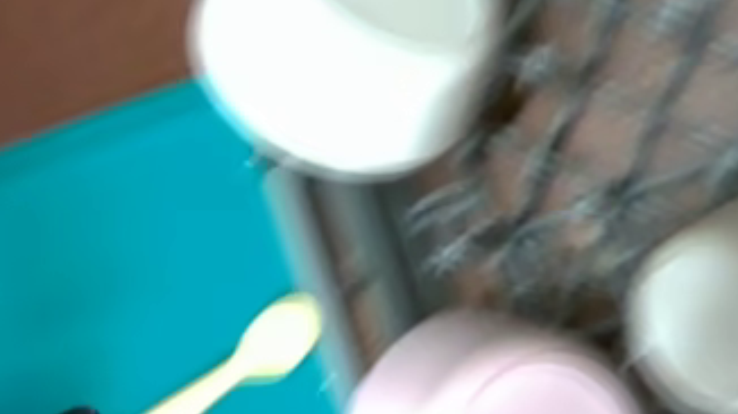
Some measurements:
From the lens, the spot at 664,21 is about 11.9 in away.
As far as I can tell, the spot at 222,127 is 16.7 in from the camera.
Between the spot at 352,259 and the spot at 168,240, the one that comes first in depth is the spot at 352,259.
When the spot at 114,333 and the spot at 589,299 are compared by distance to the camera, the closer is the spot at 589,299.
The distance of the spot at 254,186 from the spot at 114,333 is about 5.4 in.
